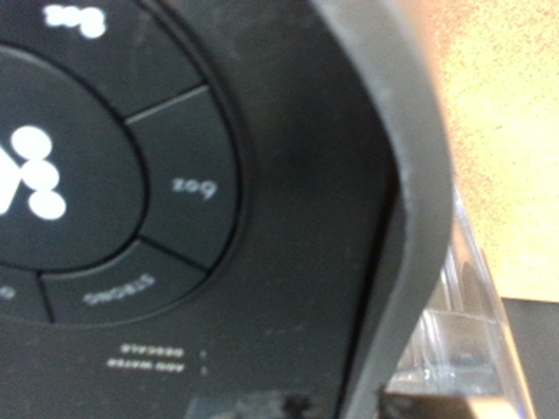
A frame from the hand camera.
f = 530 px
Operator: More than 0.6 meters between the camera and the surface at (509, 30)? Answer yes or no.
Robot: no
Operator: More than 0.04 meters between the camera and the surface at (186, 323)? Answer yes or no.
Robot: yes
Operator: More than 0.2 meters between the camera and the surface at (215, 341)? Answer yes or no.
Robot: no
Operator: More than 0.2 meters between the camera and the surface at (346, 100)? Answer yes or no.
Robot: no
Operator: More than 0.16 meters between the camera and the surface at (56, 109)? Answer yes or no.
Robot: no
Operator: More than 0.2 meters between the camera and the surface at (479, 35)? Answer yes or no.
Robot: yes
Operator: Q: distance between the surface at (215, 341) and the surface at (56, 109)? Round it.
Robot: 0.05 meters
Operator: What's the range from the camera to the surface at (95, 116)? Round it.
Robot: 0.07 meters
